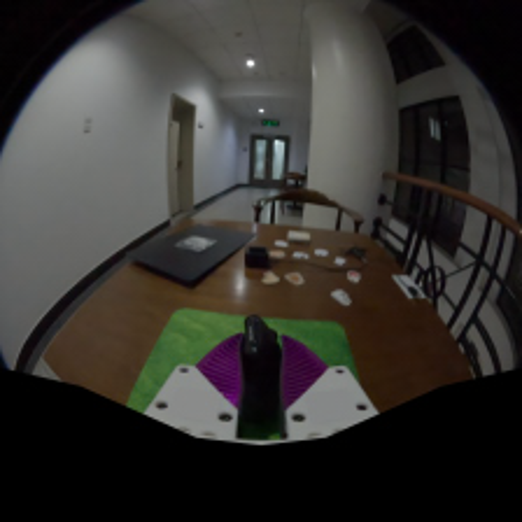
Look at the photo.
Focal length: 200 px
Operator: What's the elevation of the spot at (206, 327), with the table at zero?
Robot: 0.000 meters
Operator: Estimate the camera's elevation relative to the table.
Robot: 0.209 meters
